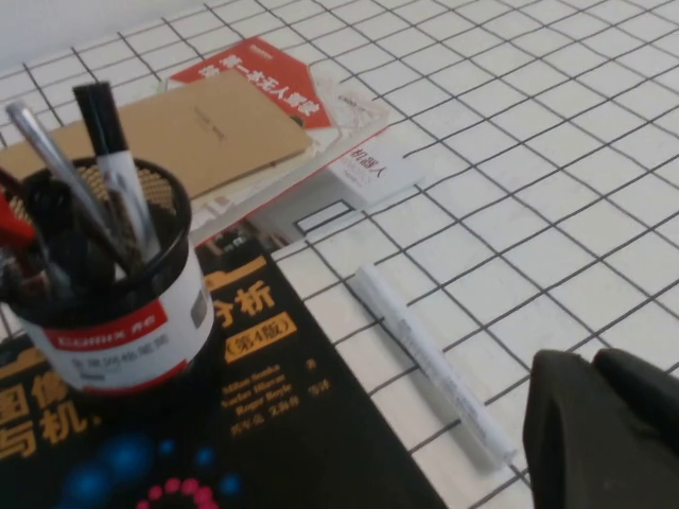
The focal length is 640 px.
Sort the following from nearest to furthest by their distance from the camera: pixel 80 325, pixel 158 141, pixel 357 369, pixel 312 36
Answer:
pixel 80 325
pixel 357 369
pixel 158 141
pixel 312 36

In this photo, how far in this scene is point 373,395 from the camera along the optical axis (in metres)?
0.335

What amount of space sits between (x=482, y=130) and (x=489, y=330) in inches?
7.52

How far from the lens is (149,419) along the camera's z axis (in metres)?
0.296

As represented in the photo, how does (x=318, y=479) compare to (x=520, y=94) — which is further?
(x=520, y=94)

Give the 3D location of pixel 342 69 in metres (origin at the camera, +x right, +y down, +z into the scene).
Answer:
(0.008, -0.168, 0.560)

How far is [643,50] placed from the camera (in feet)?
1.823

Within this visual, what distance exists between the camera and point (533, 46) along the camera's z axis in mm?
571

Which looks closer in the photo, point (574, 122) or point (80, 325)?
point (80, 325)

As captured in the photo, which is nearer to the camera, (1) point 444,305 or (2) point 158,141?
(1) point 444,305

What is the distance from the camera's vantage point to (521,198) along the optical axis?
434mm

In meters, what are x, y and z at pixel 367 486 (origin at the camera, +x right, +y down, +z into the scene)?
(0.015, 0.095, 0.274)

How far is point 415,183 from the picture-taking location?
0.452 m

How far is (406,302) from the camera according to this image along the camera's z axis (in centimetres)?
37.7

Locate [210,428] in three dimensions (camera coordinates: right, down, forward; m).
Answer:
(-0.057, 0.077, 0.297)

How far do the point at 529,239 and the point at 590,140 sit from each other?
0.387 feet

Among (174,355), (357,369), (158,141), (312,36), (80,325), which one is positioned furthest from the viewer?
(312,36)

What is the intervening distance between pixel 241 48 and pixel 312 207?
202mm

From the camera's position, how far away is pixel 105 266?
24.3cm

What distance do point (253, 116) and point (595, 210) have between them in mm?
248

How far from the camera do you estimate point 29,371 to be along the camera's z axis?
12.72 inches

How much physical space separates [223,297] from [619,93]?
1.189ft

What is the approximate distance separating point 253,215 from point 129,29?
0.307 metres
